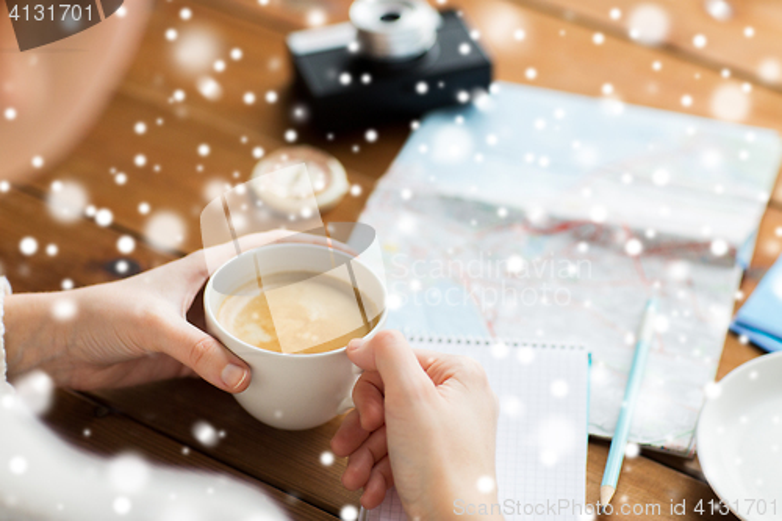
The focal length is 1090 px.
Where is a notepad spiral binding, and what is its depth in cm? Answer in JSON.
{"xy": [488, 341], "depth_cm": 61.5}
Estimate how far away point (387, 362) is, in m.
0.516
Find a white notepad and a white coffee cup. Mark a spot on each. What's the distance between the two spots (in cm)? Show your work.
White notepad: at (527, 426), depth ≈ 57.1 cm
White coffee cup: at (291, 373), depth ≈ 51.8 cm
Difference across the image ≈ 12.3 cm
Depth difference = 57.1 - 51.8 = 5.3 cm
Distance = √(difference across the image² + depth difference²) = √(12.3² + 5.3²) = 13.4 cm
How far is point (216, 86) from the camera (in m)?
0.808
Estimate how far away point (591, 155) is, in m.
0.763
